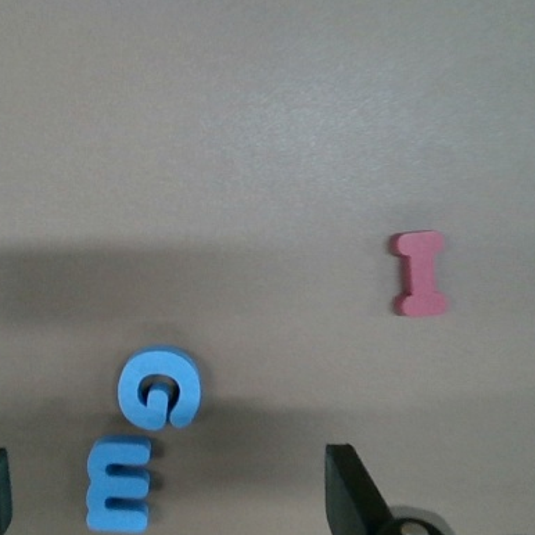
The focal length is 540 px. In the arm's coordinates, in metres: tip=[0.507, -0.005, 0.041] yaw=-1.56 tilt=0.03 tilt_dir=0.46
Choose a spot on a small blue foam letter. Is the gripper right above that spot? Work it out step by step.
Small blue foam letter: at (165, 402)
Where the gripper would land: (175, 409)
Gap right in the image ≈ -0.004 m
Gap up in the image ≈ 0.002 m
Image right, in the arm's axes = (cos(yaw), sin(yaw)) = (cos(-1.56), sin(-1.56)) = (0.011, -1.000)
Image up, in the arm's axes = (-sin(yaw), cos(yaw)) = (1.000, 0.011)
Move = gap right · image right + gap up · image up = -0.004 · (0.011, -1.000) + 0.002 · (1.000, 0.011) = (0.002, 0.004) m
New position = tip + move = (0.507, -0.005) + (0.002, 0.004) = (0.509, -0.001) m
Length of the move = √(0.002² + 0.004²) = 0.004 m
Lined up (within 0.02 m)? 0.004 < 0.02, so yes
